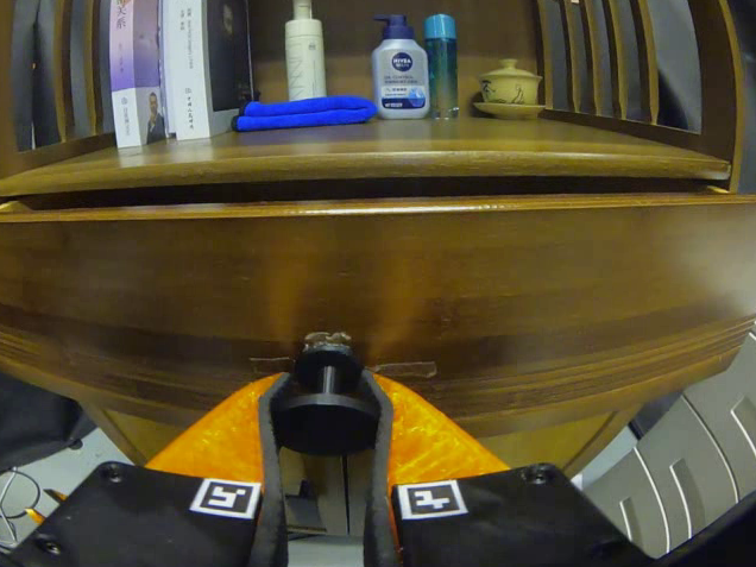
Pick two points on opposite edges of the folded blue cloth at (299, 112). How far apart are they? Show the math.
Physical size ≈ 13.5 cm
Endpoints: (237, 117), (375, 107)
Apparent size = √((375 - 237)² + (117 - 107)²) = 138 px
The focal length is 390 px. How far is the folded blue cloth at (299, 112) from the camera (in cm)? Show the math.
Distance = focal length · physical size / apparent size = 390 · 13.5 / 138 = 38.2 cm
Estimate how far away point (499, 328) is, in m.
0.15
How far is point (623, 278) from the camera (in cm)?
13.4
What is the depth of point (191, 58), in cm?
30.8
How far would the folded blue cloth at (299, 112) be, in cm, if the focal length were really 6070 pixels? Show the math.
Distance = focal length · physical size / apparent size = 6070 · 13.5 / 138 = 593.8 cm
